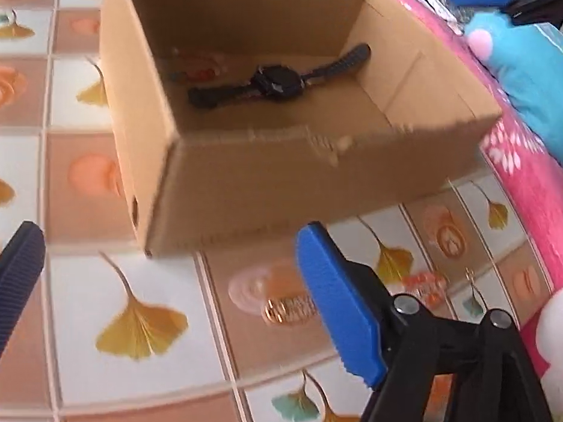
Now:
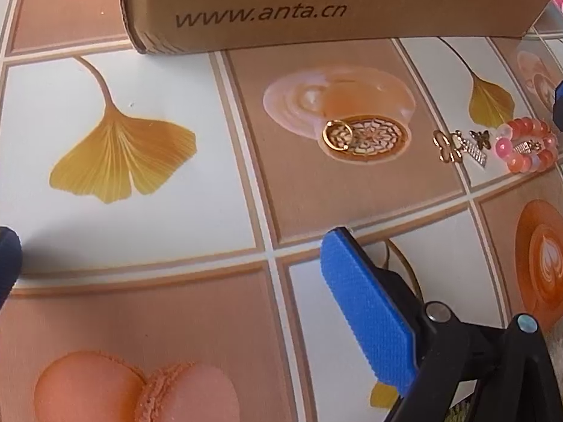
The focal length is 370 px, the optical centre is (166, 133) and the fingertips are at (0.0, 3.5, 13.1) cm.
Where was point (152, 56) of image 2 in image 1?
[156, 259]
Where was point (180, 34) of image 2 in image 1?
[177, 248]
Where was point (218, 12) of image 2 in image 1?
[203, 237]
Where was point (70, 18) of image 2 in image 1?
[90, 217]
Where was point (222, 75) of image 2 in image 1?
[202, 272]
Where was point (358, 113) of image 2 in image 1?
[290, 292]
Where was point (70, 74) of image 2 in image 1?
[98, 269]
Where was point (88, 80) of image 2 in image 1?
[112, 275]
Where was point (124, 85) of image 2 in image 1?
[138, 279]
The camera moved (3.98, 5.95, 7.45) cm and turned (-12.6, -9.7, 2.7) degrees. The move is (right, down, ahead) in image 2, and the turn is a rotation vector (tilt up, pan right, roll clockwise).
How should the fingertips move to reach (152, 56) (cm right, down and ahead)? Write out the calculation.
Same point in image 1: (156, 259)
Lens distortion: small
With the camera's turn undone = (156, 259) rotated by (12.6, 9.7, -2.7) degrees = (222, 173)
Disparity in y = 173 - 56 = 117 px
Pixels from centre = 173 - 133 = 40 px
Depth = (focal length * move down - pixels from centre * move ahead) / disparity = (370 * 5.95 - 40 * 7.45) / 117 = (2201.5 - 298) / 117 = 1903.5 / 117 = 16.3 cm
Right of the camera = (x - centre x) * depth / focal length = (152 - 166) * 16.3 / 370 = -0.6 cm
Down from the camera = (y - centre y) * depth / focal length = (56 - 133) * 16.3 / 370 = -3.4 cm
From the fingertips = (right, down, depth) - fingertips = (-0.6, -3.4, 16.3) - (0.0, 3.5, 13.1) = (-0.6, -6.9, 3.2) cm
Is that point where the fingertips would close? no
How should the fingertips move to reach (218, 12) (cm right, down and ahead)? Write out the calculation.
Same point in image 1: (203, 237)
Lens distortion: small
With the camera's turn undone = (203, 237) rotated by (12.6, 9.7, -2.7) degrees = (269, 152)
Disparity in y = 152 - 12 = 140 px
Pixels from centre = 152 - 133 = 19 px
Depth = (focal length * move down - pixels from centre * move ahead) / disparity = (370 * 5.95 - 19 * 7.45) / 140 = (2201.5 - 141.55) / 140 = 2059.95 / 140 = 14.7 cm
Right of the camera ≈ 2.1 cm
Down from the camera ≈ -5.0 cm
From the fingertips = (right, down, depth) - fingertips = (2.1, -5.0, 14.7) - (0.0, 3.5, 13.1) = (2.1, -8.5, 1.6) cm
Is that point where the fingertips would close? no
